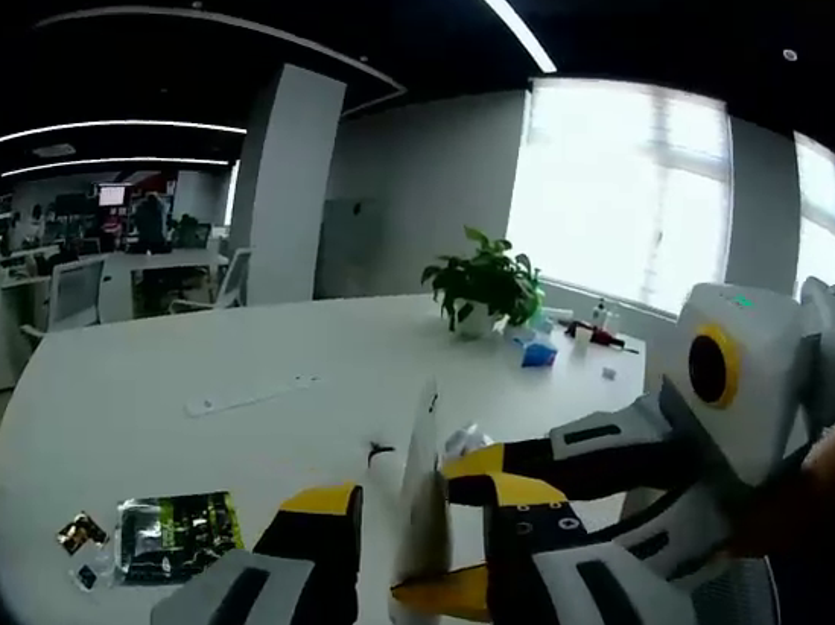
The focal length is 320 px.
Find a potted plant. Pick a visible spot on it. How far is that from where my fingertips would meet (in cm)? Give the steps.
Where the fingertips would meet: pixel (416, 454), depth ≈ 12.4 cm
Potted plant: pixel (493, 285), depth ≈ 100.5 cm
Forward = object depth − fingertip depth = 100.5 − 12.4 = 88.1 cm
Right of the fingertips ≈ 22.9 cm
Down from the fingertips ≈ -19.3 cm
Total distance = √(forward² + right² + down²) = √(88.1² + 22.9² + (-19.3)²) = 93.1 cm
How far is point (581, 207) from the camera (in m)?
2.175
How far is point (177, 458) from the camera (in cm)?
31.9
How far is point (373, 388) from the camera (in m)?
0.634
